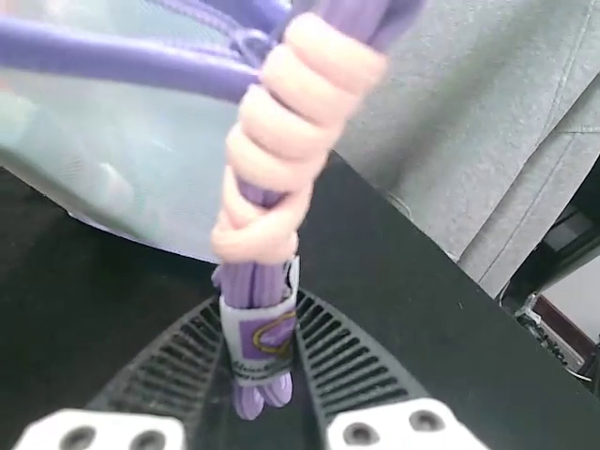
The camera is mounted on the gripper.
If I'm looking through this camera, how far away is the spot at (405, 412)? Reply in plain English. From where the picture was taken, the spot at (405, 412) is about 3.1 in away.
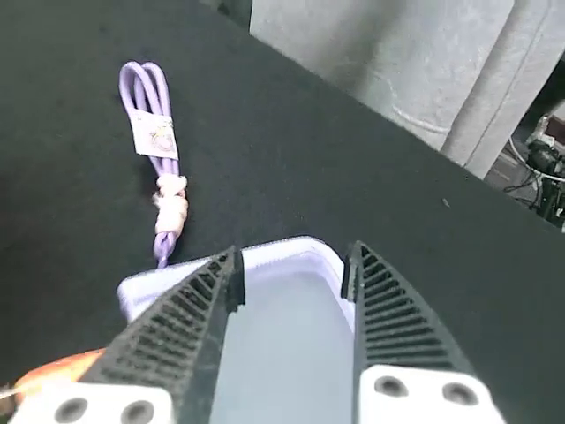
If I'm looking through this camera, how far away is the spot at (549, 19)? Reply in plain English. From where the picture was taken, the spot at (549, 19) is about 17.0 in away.
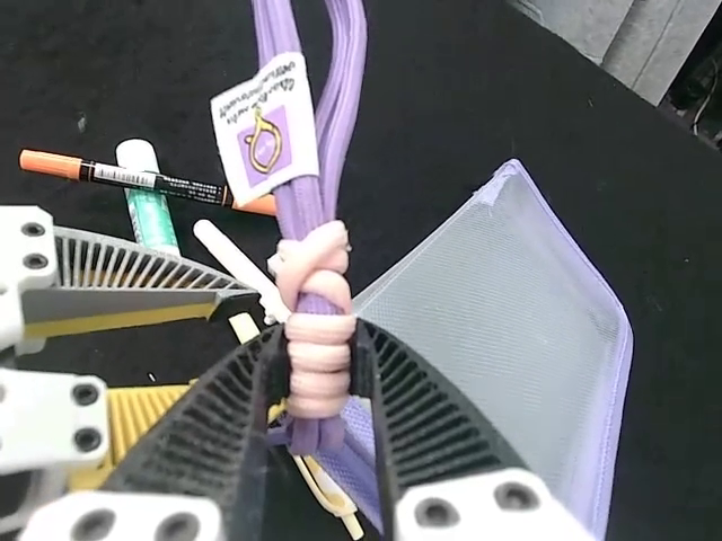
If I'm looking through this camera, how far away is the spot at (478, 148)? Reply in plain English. From where the picture was taken, the spot at (478, 148) is about 14.2 in away.
